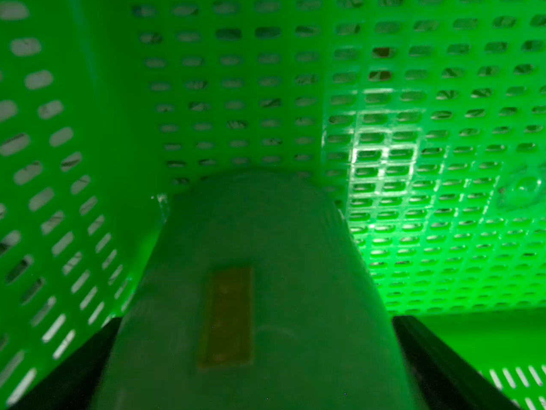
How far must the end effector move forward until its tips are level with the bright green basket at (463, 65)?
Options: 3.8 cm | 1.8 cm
3.8 cm
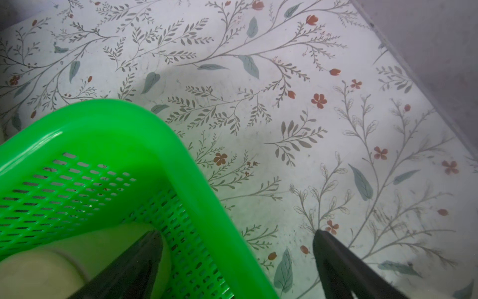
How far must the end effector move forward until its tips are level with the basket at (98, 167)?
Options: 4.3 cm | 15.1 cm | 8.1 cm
4.3 cm
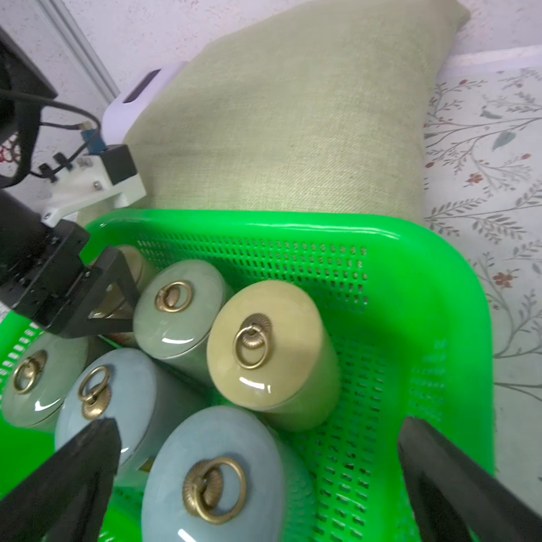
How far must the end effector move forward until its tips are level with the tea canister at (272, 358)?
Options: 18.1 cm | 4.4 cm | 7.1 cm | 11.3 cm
7.1 cm
